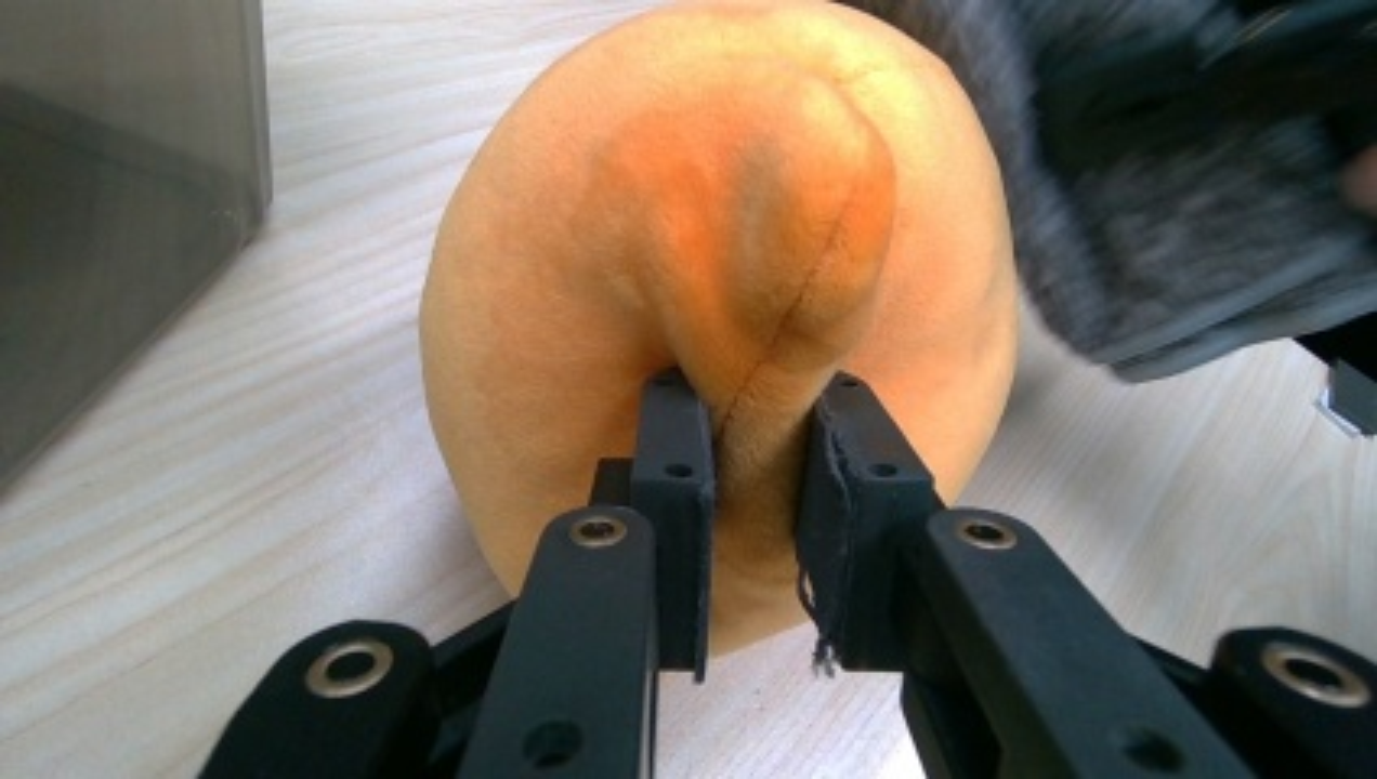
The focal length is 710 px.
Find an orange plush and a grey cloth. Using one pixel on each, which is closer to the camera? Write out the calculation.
Orange plush: at (725, 219), depth ≈ 8.7 cm
Grey cloth: at (1196, 251), depth ≈ 16.1 cm
Depths: 8.7 < 16.1
Closer: orange plush
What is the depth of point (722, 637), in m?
0.113
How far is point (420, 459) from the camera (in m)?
0.178
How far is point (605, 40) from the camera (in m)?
0.098
